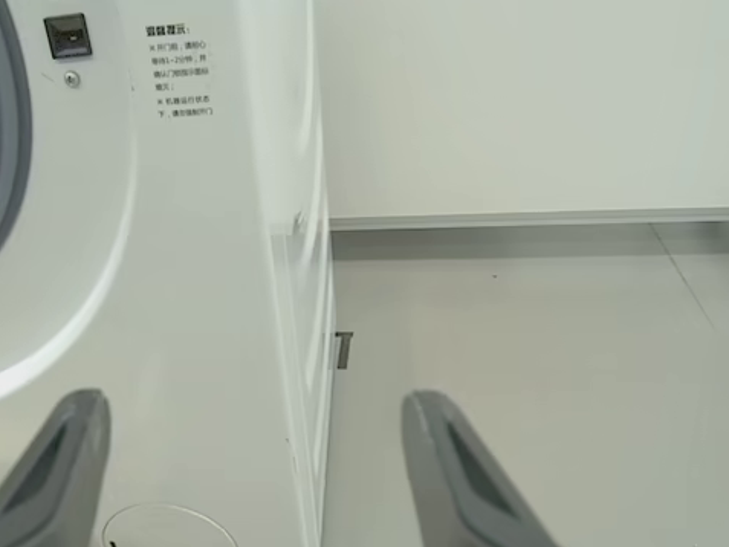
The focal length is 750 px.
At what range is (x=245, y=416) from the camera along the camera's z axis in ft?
1.540

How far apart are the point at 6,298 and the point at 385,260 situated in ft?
2.452

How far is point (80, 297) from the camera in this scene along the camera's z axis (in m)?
0.445

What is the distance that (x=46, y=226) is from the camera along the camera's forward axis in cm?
42.6

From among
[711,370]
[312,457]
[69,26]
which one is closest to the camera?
[69,26]

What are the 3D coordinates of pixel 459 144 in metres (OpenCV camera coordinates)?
(0.111, -0.157, 1.011)

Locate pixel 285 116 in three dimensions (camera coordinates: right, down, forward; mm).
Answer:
(-50, -94, 473)

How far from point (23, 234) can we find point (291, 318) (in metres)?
0.171

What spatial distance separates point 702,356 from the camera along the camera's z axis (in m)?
0.886

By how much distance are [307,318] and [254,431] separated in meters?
0.120

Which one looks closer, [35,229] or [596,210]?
[35,229]

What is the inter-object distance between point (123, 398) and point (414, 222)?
0.661 meters

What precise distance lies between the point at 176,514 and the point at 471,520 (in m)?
0.471

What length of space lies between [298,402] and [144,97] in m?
0.232

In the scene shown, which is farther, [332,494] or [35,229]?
[332,494]

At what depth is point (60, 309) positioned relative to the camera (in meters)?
0.449

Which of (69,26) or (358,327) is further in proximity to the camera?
(358,327)

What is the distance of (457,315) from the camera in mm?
997

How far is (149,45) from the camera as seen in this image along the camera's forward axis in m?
0.368

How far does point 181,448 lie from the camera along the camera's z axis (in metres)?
0.482

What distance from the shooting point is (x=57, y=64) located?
1.266ft

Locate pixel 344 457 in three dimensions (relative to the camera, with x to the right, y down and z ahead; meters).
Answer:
(-0.020, 0.185, 0.754)

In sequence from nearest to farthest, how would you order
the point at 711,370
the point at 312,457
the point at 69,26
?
the point at 69,26
the point at 312,457
the point at 711,370
